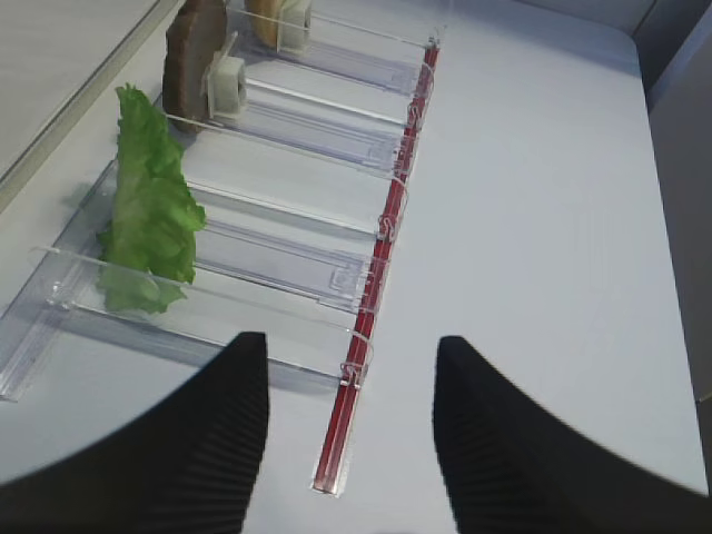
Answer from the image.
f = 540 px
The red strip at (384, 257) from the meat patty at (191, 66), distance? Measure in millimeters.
166 mm

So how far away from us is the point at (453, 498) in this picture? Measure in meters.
0.105 m

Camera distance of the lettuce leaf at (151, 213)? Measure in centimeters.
26.3 cm

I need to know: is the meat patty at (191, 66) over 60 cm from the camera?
no

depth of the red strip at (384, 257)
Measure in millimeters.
351 mm

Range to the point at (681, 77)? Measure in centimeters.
48.9 cm

